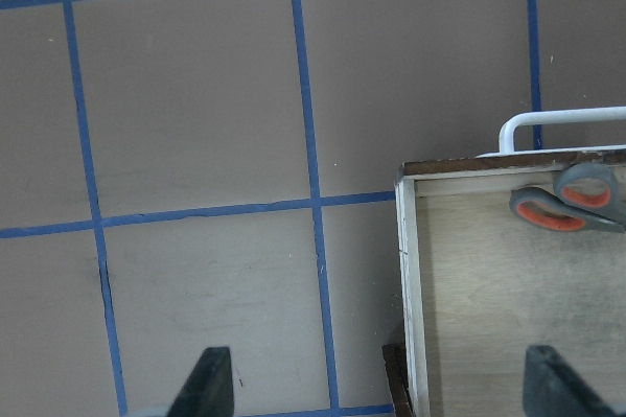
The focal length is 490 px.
The handle seen at (537, 207) sits 383 millimeters from the camera.
The scissors sits 365 millimeters from the camera.
To point straight at the scissors, the robot's hand shifts in its camera picture up.
Depth aside, aligning with the handle seen at (537, 207) needs a move of 136 millimeters right and 12 millimeters up.
